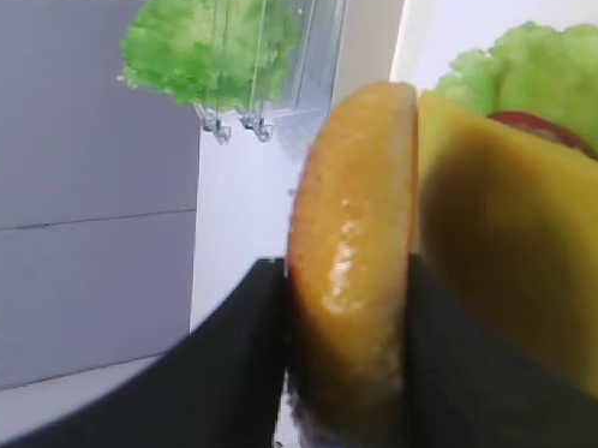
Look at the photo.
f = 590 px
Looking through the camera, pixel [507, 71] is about 17.1 cm away.
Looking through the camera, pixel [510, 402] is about 6.6 cm away.
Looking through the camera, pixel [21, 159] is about 85.4 cm away.
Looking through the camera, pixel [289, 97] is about 30.9 cm away.
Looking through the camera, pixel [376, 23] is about 25.2 cm away.
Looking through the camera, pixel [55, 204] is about 91.8 cm away.
